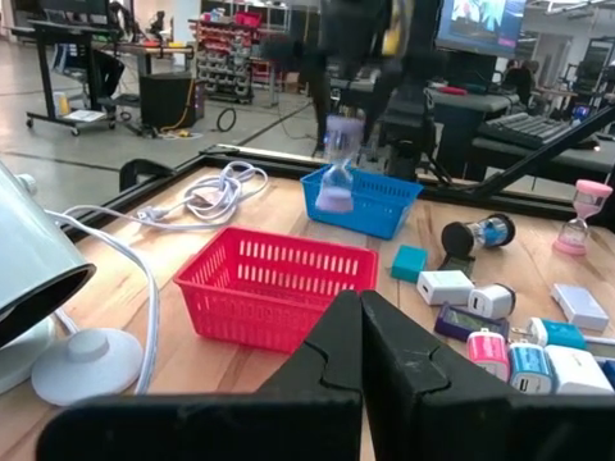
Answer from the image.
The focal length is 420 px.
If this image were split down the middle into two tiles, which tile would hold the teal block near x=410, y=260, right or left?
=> right
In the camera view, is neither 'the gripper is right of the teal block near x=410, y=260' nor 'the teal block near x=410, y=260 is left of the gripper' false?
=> no
